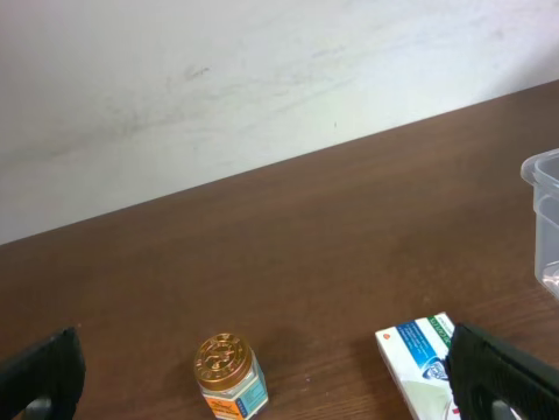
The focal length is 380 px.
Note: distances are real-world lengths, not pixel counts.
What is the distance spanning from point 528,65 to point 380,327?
21.45 inches

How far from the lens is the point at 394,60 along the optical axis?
57.4 cm

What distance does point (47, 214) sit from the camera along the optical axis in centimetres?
62.2

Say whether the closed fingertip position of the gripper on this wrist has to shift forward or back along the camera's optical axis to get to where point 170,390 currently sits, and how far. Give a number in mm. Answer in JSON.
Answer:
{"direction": "forward", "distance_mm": 200}

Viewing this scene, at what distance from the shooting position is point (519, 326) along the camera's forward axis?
0.270 metres

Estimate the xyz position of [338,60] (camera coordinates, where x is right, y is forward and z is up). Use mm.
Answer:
(87, 563, 222)

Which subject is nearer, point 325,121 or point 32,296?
point 32,296

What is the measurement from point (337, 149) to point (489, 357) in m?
0.549

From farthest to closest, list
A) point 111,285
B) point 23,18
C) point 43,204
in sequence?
point 43,204, point 23,18, point 111,285

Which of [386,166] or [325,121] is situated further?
[325,121]

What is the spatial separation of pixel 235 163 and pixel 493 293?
427 mm

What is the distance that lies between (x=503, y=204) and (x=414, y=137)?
0.217m

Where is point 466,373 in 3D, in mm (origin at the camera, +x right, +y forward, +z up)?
(43, 88, -38)

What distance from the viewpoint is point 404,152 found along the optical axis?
543 mm

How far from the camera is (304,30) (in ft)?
1.767

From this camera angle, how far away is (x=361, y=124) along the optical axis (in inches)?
24.30

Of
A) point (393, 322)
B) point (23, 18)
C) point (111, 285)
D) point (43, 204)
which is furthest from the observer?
point (43, 204)

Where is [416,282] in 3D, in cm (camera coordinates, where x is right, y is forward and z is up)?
(11.8, 32.8, -6.3)

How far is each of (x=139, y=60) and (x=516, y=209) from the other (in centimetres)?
50.4

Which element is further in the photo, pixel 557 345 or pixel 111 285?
pixel 111 285

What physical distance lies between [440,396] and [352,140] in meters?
0.470

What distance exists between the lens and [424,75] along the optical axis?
591mm

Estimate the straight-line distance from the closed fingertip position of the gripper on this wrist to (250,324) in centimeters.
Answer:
24.9

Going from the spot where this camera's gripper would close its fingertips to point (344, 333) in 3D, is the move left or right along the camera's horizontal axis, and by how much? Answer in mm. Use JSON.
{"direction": "right", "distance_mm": 55}

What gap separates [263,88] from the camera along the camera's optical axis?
569mm

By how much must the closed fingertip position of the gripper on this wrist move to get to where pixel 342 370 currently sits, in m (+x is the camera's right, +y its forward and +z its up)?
(0.049, 0.179, -0.082)

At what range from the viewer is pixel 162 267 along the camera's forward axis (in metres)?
0.449
